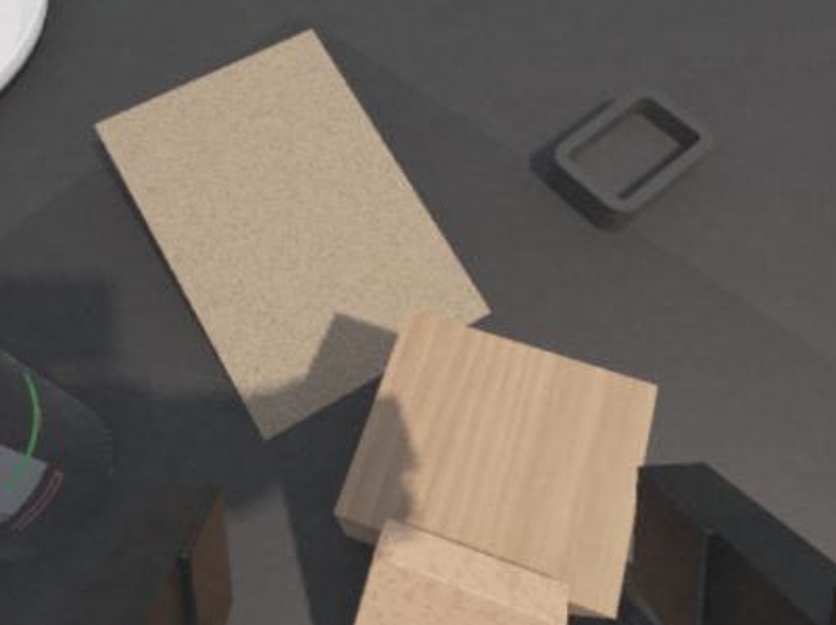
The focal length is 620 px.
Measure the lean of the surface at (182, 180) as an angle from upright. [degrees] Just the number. 78
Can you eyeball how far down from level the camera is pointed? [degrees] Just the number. 65
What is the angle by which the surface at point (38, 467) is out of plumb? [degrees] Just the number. 0
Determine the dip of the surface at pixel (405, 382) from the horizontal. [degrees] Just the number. 0
